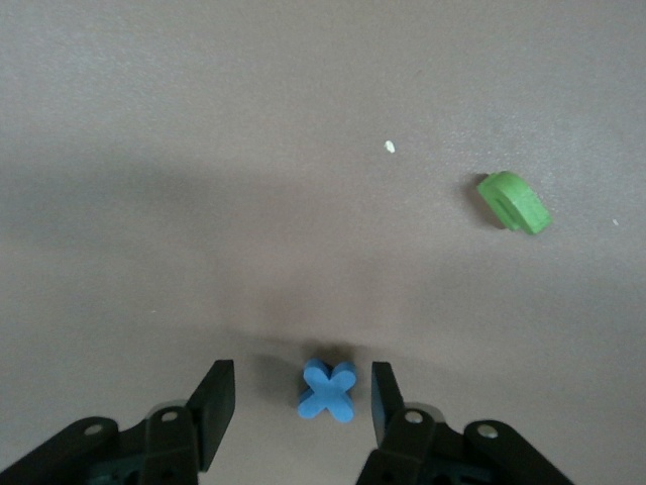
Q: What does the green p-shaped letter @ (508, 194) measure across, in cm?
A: Close to 2.7 cm.
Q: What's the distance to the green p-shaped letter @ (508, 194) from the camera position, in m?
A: Looks like 0.136 m.
